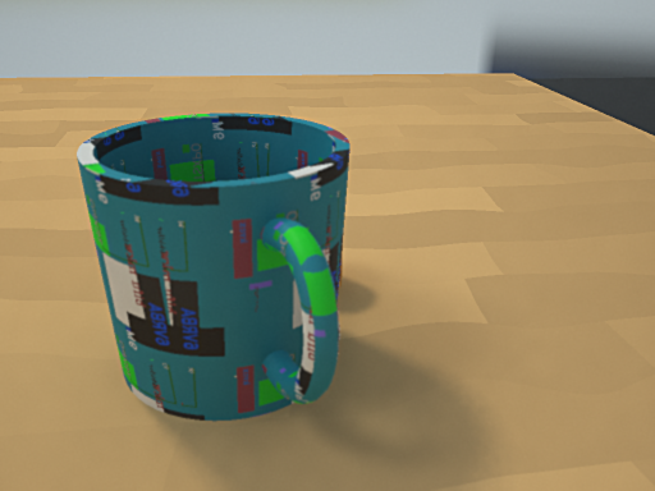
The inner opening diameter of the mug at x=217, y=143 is 8.1 centimeters.
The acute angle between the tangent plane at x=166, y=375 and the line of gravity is 3°.
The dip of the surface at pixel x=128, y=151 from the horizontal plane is 88°.
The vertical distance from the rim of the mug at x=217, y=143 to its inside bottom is 8.2 centimeters.
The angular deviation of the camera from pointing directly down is 66°.
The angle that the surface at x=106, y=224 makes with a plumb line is 3°.
